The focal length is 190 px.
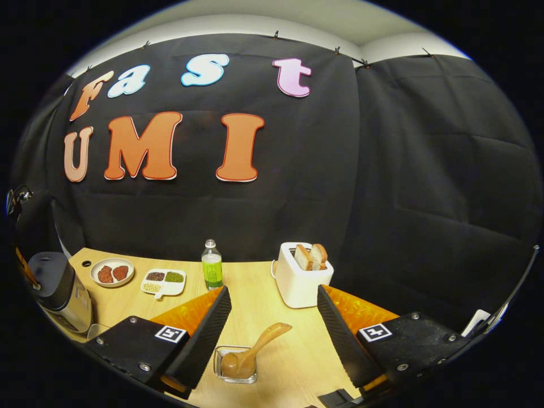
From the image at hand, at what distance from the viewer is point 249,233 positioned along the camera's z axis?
2.385 ft

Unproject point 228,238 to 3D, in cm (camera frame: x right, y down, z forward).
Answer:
(-17.9, 15.8, 71.0)

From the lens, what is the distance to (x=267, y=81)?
589 mm

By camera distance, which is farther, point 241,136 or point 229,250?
point 229,250

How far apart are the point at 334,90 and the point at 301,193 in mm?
597

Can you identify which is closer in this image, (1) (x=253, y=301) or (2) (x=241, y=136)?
(1) (x=253, y=301)

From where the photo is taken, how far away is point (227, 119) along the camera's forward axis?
594 millimetres

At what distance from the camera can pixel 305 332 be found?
13.61 inches

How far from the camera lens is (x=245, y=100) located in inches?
23.31

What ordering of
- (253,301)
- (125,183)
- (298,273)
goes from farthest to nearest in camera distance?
1. (125,183)
2. (253,301)
3. (298,273)

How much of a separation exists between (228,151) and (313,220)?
1.596 feet

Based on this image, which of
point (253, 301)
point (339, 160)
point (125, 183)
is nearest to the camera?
point (253, 301)

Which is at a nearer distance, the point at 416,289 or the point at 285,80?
the point at 416,289

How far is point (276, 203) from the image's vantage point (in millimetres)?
724

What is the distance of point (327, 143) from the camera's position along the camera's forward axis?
719mm

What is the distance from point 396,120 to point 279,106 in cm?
50.9

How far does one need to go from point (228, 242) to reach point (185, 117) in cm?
59.1

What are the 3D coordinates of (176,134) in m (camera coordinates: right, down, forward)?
(-0.352, -0.296, 0.559)

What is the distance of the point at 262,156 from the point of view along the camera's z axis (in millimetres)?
665

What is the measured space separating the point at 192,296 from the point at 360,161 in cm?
92.6

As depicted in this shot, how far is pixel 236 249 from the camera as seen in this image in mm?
731

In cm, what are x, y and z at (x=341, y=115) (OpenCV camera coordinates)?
(32.2, -47.1, 70.9)

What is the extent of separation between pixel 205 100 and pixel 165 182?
0.388 metres
